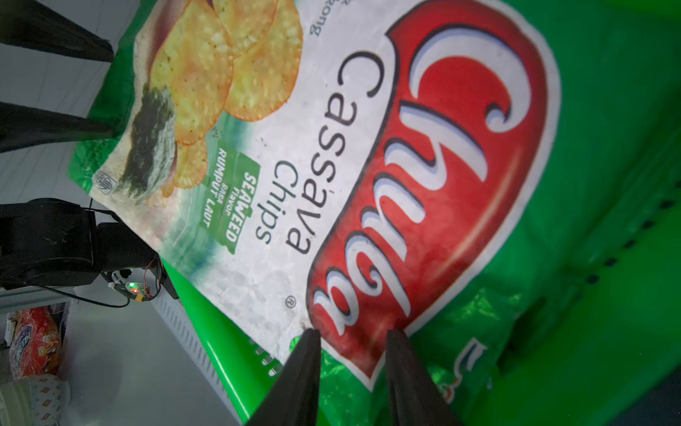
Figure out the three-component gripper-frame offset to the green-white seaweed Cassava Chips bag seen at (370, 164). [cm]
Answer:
Right by 0.8 centimeters, up by 5.9 centimeters, forward by 3.1 centimeters
